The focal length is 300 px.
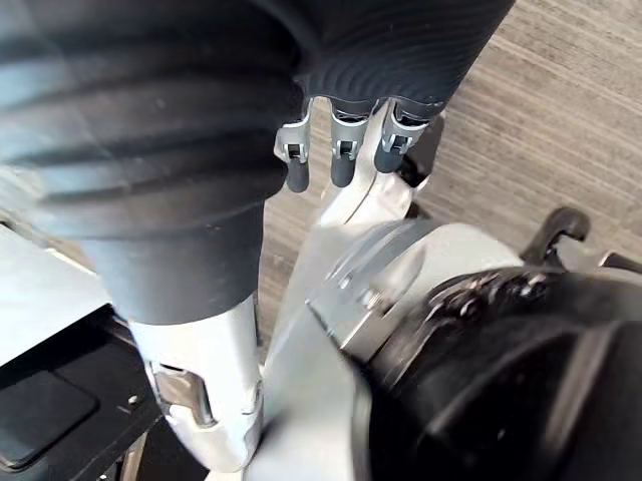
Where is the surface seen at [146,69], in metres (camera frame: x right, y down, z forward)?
(-0.019, -0.021, 0.035)

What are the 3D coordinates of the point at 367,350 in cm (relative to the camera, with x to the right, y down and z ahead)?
(1.9, 3.4, 10.3)

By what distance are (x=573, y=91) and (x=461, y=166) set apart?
18.8 centimetres

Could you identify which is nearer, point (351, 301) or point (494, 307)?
point (494, 307)

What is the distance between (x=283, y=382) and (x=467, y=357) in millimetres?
60

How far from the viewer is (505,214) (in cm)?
55.1

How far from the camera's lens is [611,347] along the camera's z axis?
0.06 meters

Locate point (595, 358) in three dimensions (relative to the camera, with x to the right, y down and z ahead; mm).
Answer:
(103, 39, 109)

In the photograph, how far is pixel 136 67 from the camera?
0.113 feet

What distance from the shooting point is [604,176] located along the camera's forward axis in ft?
1.59

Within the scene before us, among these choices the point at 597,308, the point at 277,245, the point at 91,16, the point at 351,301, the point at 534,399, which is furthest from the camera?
the point at 277,245

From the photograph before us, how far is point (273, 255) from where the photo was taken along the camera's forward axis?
71.7cm

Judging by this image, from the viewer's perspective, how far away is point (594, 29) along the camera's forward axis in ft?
1.45

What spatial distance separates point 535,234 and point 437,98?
57.0cm

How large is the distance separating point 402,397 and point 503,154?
571mm

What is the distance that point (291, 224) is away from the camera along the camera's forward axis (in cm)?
67.7

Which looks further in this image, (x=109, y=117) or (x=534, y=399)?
(x=534, y=399)

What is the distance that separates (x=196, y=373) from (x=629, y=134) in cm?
68.4

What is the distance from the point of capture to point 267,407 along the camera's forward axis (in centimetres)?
10.0

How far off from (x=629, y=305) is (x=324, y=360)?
0.09 m

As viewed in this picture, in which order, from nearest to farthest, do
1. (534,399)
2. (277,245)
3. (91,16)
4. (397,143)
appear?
(91,16)
(534,399)
(397,143)
(277,245)

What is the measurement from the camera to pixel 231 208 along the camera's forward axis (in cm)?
4.7
